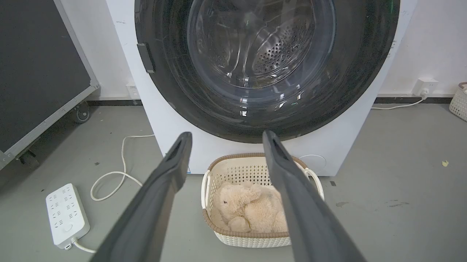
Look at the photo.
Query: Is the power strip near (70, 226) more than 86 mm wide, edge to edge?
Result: yes
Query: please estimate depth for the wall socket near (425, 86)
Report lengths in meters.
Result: 0.915 m, roughly.
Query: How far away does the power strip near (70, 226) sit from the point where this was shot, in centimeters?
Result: 53.8 cm.
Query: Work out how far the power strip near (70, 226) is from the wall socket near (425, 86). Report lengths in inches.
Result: Around 67.1 in.
